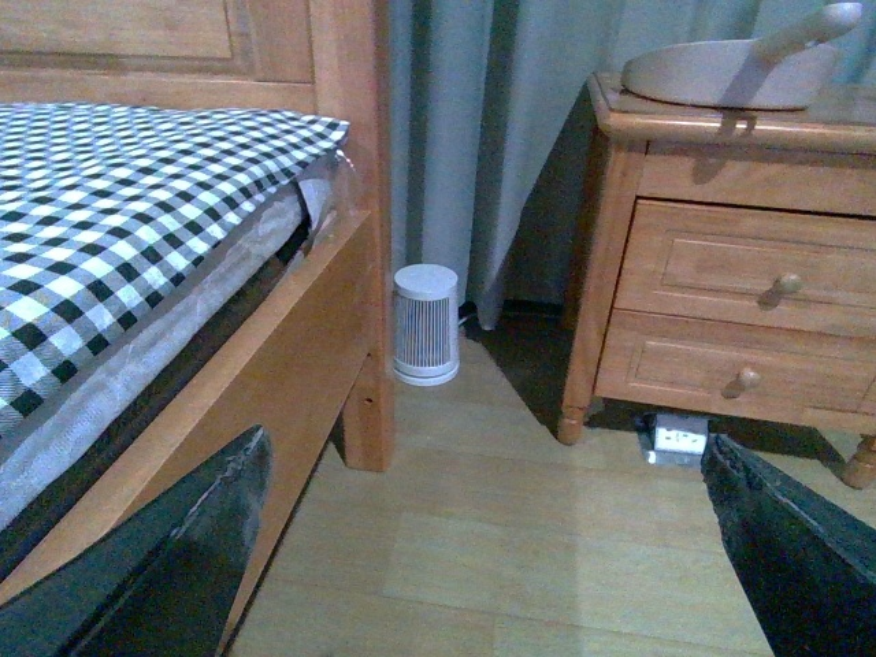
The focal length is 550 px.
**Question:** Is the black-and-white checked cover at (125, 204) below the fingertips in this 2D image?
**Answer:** No.

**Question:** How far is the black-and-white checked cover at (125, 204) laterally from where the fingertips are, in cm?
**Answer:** That's 17.4 cm left.

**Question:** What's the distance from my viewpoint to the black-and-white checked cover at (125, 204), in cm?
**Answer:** Approximately 28.8 cm.

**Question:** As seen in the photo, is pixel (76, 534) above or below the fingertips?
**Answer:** Pixel (76, 534) appears below the fingertips in the photo.

